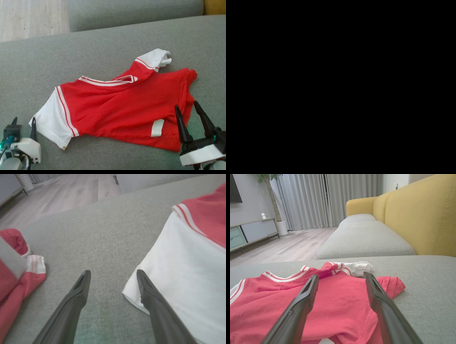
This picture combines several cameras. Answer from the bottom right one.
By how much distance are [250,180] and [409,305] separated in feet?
12.20

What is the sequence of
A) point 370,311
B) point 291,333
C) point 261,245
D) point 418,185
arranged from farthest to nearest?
point 261,245
point 418,185
point 370,311
point 291,333

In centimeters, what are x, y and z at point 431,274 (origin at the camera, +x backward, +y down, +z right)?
(-30.5, 4.0, 23.5)

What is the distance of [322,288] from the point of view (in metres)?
0.23

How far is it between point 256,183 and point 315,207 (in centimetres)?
149.6

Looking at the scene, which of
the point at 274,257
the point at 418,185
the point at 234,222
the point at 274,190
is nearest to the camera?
the point at 418,185

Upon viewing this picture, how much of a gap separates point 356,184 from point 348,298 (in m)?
3.71

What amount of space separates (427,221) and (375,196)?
10.483 feet

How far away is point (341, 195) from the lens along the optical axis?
3417 millimetres

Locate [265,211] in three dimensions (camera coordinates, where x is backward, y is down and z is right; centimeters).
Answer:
(-296.8, -121.8, -198.6)

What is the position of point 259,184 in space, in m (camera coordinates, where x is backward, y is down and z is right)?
(-2.850, -1.831, -2.040)

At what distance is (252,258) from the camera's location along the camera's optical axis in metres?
1.76

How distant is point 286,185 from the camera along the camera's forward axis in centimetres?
346.1

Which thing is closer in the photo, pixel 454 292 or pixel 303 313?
pixel 303 313

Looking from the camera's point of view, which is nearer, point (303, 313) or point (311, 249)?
point (303, 313)

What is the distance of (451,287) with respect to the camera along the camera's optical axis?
250 mm

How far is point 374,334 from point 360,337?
20mm

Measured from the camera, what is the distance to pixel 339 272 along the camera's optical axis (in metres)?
0.26

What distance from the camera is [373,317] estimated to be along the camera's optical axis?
0.569 feet

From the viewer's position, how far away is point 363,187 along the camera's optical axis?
128.82 inches

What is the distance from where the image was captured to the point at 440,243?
0.52 m

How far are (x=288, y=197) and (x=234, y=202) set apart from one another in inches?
67.04

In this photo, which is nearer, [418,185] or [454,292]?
[454,292]
